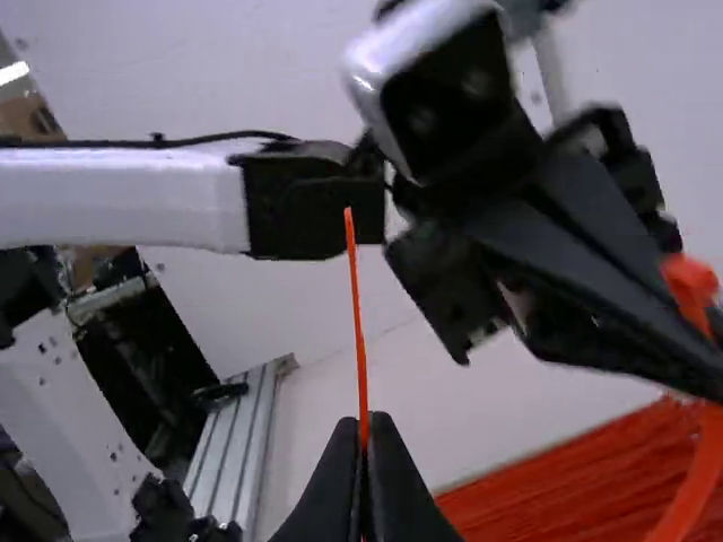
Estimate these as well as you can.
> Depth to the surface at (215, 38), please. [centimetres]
66 centimetres
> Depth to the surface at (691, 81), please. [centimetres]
61 centimetres
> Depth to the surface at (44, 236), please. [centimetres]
25 centimetres
